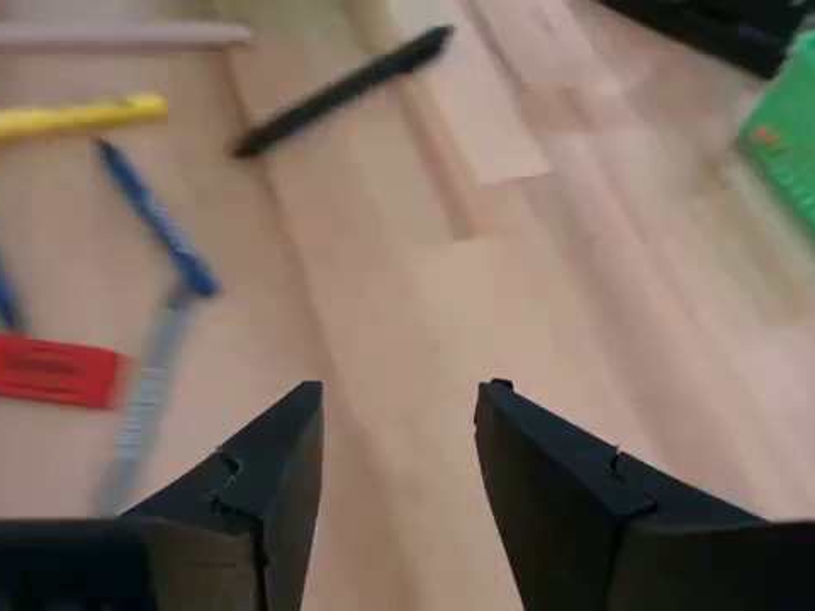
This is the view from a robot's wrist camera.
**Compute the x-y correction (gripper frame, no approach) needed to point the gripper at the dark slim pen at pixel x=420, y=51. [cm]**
Aligning the claw with the dark slim pen at pixel x=420, y=51 in the gripper frame takes 2.3 centimeters to the right and 8.0 centimeters up.

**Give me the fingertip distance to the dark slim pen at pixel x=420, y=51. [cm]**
From the fingertips, the distance to the dark slim pen at pixel x=420, y=51 comes to 23.1 centimeters.

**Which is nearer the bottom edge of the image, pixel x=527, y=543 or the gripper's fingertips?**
Pixel x=527, y=543 is nearer the bottom of the image than the gripper's fingertips.

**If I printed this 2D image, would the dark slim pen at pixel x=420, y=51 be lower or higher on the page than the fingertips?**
The dark slim pen at pixel x=420, y=51 is higher in the 2D image.

